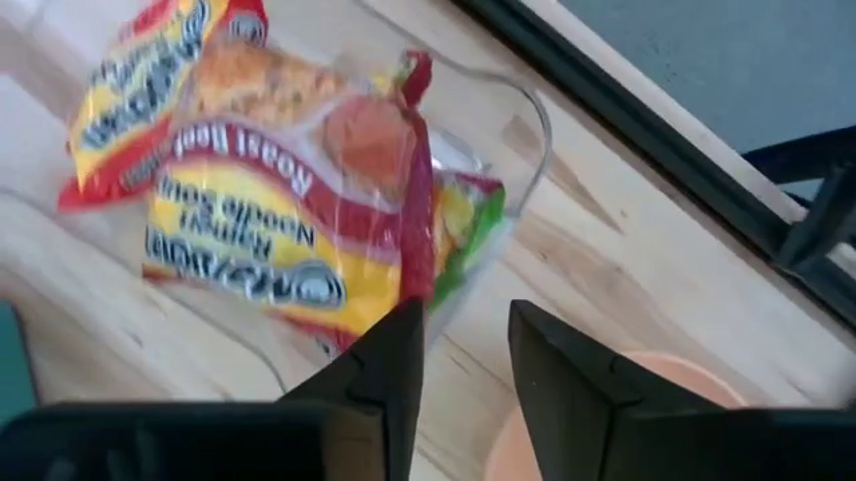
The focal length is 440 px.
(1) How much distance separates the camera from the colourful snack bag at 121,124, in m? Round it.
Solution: 0.20 metres.
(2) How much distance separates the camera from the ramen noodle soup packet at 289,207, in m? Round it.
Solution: 0.16 metres.
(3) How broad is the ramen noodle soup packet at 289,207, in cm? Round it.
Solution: 11 centimetres.
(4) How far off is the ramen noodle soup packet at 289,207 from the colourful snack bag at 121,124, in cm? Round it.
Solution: 12 centimetres.
